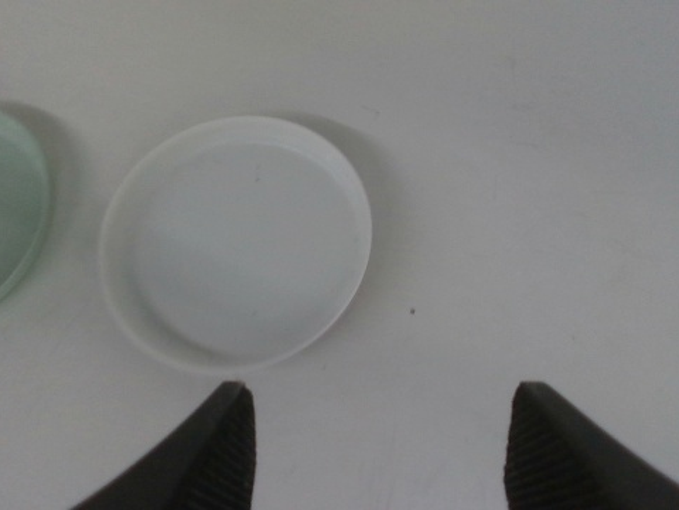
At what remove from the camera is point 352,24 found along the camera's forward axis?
50.8 centimetres

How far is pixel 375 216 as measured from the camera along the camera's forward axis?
0.458 meters

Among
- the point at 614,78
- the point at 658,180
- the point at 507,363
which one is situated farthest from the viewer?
the point at 614,78

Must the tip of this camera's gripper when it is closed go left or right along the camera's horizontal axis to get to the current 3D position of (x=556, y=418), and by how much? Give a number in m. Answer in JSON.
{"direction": "right", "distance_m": 0.025}

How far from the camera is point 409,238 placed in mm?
448

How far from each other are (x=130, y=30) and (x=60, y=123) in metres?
0.094

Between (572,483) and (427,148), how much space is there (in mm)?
400

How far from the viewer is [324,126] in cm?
48.1

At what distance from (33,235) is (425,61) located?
1.052 ft

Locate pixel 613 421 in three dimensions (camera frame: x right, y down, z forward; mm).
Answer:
(167, 101, 390)

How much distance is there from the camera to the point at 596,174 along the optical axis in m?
0.447

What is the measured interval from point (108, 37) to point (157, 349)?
0.872 ft

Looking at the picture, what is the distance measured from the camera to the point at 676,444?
381 mm

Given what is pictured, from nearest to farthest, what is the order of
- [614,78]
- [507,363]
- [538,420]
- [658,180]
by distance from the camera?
[538,420] < [507,363] < [658,180] < [614,78]

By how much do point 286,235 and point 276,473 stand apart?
15.6cm

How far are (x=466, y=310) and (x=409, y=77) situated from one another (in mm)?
189

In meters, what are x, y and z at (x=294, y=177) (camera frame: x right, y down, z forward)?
(-0.032, -0.055, 0.456)

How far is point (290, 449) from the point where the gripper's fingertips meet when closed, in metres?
0.304

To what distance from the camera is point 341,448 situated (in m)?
0.403

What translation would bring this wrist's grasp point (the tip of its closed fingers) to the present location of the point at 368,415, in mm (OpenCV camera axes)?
(10, 71, 289)

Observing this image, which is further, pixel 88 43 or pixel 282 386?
pixel 88 43

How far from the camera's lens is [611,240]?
16.92 inches

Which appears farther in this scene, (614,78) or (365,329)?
(614,78)

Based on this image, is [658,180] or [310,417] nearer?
[310,417]

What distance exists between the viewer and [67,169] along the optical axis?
48.8 centimetres

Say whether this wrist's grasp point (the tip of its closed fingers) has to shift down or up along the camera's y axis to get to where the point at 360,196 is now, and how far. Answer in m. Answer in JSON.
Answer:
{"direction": "up", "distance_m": 0.072}

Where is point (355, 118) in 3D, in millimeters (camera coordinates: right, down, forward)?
(12, -103, 484)
